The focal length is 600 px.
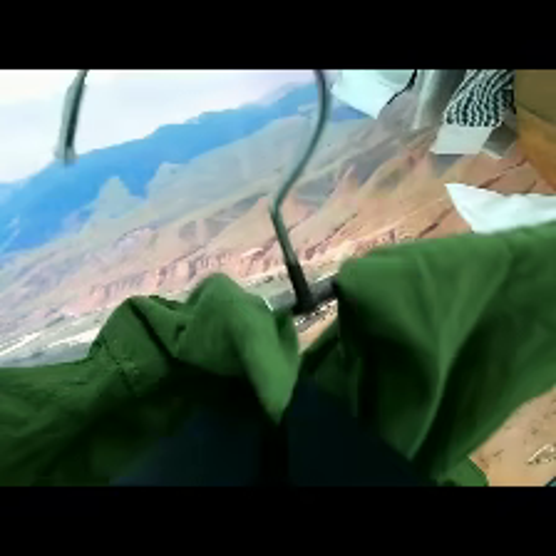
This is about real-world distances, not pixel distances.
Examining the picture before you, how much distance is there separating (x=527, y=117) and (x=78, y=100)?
719mm

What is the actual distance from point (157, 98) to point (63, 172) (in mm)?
212

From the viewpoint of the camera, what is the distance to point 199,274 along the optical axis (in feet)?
2.595

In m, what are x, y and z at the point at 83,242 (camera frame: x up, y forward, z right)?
(0.060, 0.778, -0.231)

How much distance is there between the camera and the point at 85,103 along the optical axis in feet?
2.961

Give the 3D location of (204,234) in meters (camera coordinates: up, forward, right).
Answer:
(0.074, 0.827, -0.076)

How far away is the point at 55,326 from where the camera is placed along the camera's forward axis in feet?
2.319

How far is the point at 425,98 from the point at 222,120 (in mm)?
346

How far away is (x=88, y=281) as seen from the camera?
74.8 cm

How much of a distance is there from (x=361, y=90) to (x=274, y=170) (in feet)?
0.795

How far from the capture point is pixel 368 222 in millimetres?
897

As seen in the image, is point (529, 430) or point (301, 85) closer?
point (529, 430)

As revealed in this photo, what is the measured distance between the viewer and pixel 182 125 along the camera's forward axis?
3.039ft

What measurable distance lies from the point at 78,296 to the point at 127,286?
62 millimetres

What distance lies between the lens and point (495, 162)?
1007 mm

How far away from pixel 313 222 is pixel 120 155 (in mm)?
299

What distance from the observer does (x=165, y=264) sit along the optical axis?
0.788 meters

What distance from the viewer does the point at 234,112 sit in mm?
965

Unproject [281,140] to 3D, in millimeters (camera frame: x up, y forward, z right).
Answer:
(236, 955, 35)
